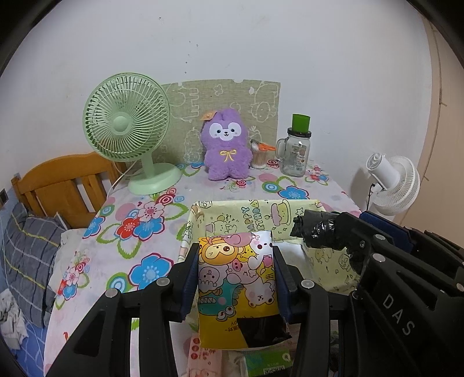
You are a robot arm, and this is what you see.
the green lid at (300, 122) to the purple plush toy at (224, 135) dist (millimeters):
217
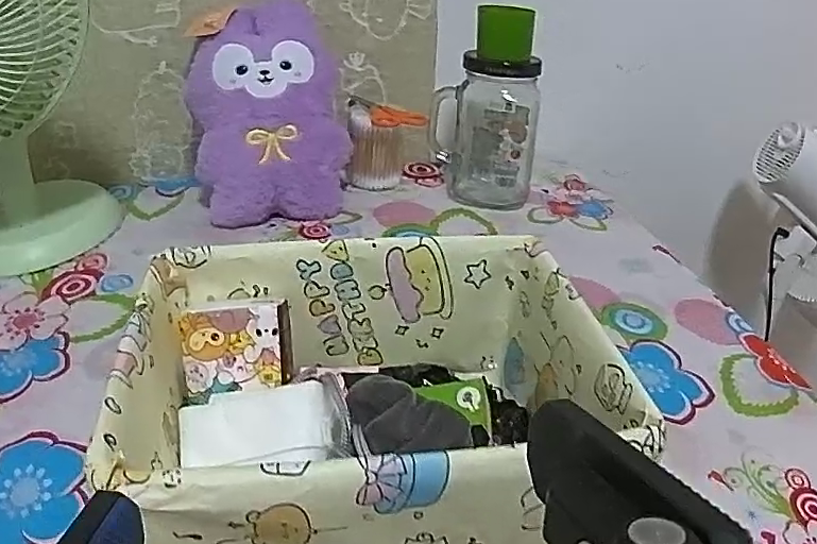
the yellow cartoon-print fabric box at (386, 539) to the purple plush at (262, 83) dist (millimeters):
442
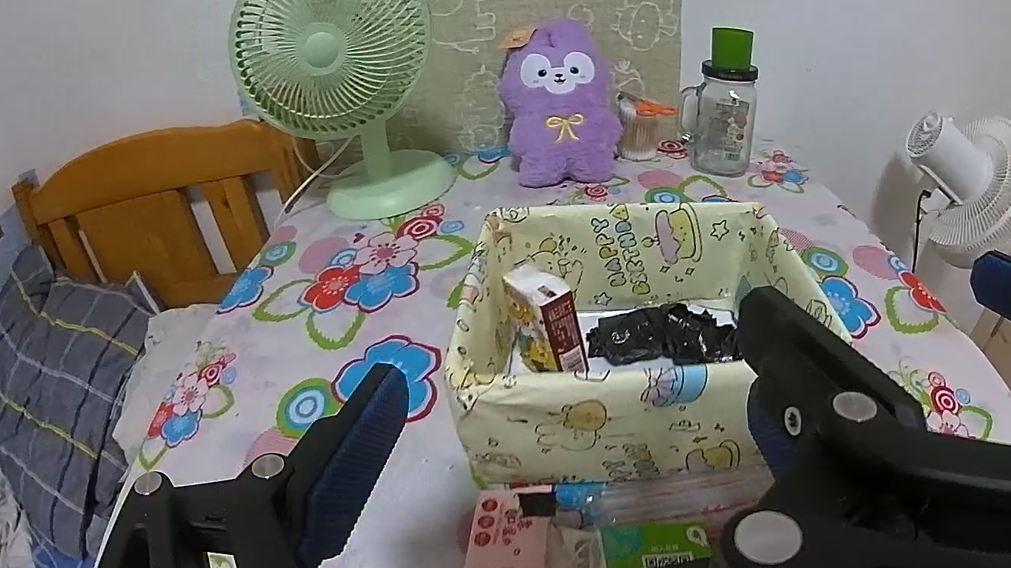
the purple plush toy at (555, 80) to the green desk fan at (329, 38) dist (millimeters):
274
